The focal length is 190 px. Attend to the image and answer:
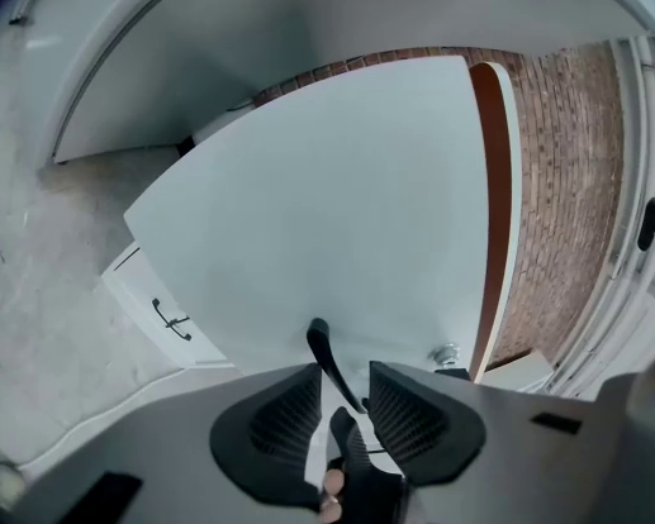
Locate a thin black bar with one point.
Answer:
(321, 343)

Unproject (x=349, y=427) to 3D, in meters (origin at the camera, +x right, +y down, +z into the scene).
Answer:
(0.013, 0.124, 0.115)

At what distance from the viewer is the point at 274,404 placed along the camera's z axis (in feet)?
0.22

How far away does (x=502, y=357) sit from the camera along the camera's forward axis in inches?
45.23

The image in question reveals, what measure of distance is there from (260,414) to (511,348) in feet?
6.45

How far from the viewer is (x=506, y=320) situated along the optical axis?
0.95 metres

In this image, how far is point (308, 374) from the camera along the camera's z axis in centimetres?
9.4

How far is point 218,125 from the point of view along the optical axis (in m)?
0.60

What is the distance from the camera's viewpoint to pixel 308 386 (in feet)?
0.30

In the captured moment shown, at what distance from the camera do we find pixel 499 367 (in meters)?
1.11

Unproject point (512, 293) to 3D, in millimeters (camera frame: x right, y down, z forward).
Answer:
(1104, 180, 842)

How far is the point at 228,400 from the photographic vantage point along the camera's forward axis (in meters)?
0.06
